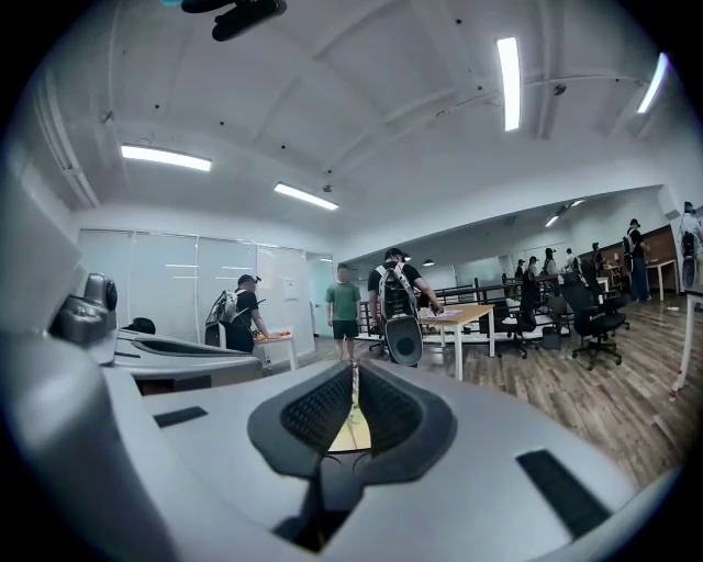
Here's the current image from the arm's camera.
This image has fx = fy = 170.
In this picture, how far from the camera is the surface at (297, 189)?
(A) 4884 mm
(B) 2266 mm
B
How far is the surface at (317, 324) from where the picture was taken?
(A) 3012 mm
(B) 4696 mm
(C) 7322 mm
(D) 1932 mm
B
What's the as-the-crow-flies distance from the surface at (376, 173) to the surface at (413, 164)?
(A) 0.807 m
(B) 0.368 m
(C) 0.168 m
A
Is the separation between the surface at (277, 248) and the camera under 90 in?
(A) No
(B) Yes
A
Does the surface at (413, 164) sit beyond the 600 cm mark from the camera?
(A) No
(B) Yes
A
